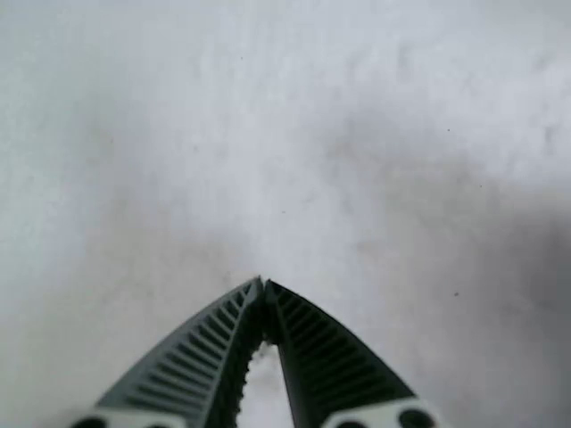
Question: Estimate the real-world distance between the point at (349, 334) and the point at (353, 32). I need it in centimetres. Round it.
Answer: Around 13 cm

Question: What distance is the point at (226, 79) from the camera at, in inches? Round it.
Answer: Around 7 in

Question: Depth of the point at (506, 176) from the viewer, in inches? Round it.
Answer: Around 6 in

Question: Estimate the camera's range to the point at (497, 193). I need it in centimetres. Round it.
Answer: Around 15 cm

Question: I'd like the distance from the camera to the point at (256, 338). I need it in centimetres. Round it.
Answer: Around 11 cm

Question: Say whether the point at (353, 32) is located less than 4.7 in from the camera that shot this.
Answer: No

